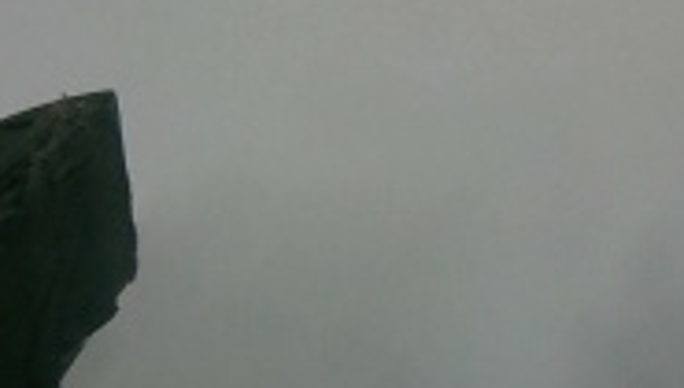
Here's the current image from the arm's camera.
the surface at <264, 356> camera distance:
148 millimetres
depth reading for the surface at <282, 53>:
188 millimetres
the surface at <112, 345> z-depth:
148 millimetres
range to the surface at <508, 109>:
181 millimetres
Euclidean distance the surface at <508, 109> to the surface at <112, 345>:
95 millimetres
